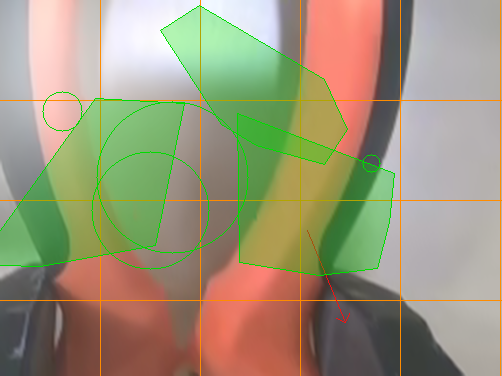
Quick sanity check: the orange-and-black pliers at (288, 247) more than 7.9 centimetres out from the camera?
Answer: yes
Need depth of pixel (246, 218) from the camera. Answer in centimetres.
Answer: 14.2 centimetres or so.
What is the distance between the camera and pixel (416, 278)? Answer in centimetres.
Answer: I'd estimate 14.6 centimetres.
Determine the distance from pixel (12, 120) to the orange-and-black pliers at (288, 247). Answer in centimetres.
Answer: The distance is about 4.1 centimetres.
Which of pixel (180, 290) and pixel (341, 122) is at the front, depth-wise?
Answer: Pixel (341, 122), it seems.
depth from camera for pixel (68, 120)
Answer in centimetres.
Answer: The camera is 9.7 centimetres from pixel (68, 120).
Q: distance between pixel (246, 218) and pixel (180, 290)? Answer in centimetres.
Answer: That's roughly 1.8 centimetres.
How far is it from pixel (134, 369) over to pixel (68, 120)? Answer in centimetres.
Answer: Just about 4.0 centimetres.
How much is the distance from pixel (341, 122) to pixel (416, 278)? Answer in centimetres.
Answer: I get 5.5 centimetres.
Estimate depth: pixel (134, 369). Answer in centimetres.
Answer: Pixel (134, 369) sits about 11.3 centimetres away.
